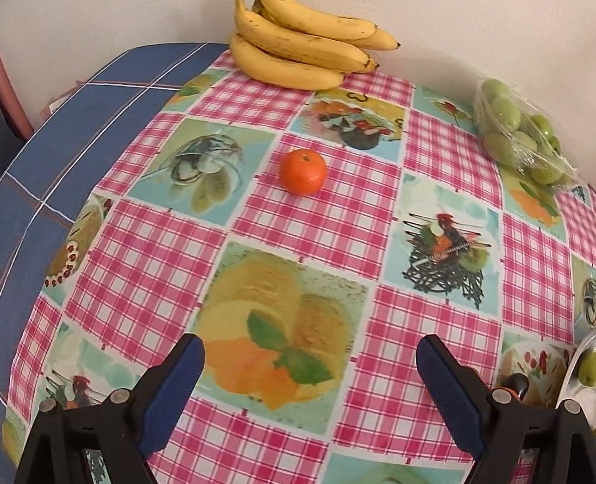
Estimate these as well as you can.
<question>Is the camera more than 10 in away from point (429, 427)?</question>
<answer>no</answer>
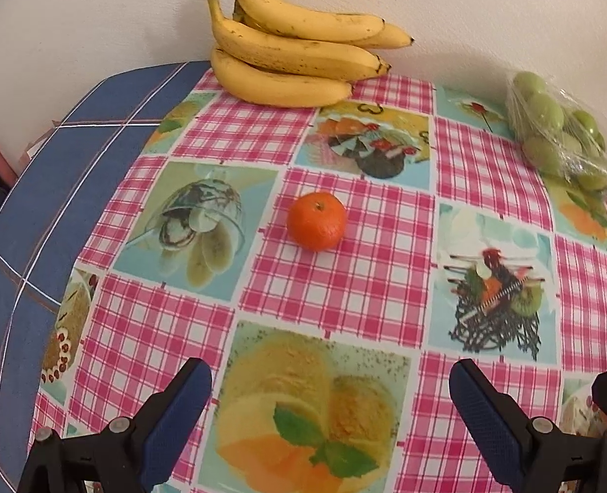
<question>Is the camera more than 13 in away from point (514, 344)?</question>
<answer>no</answer>
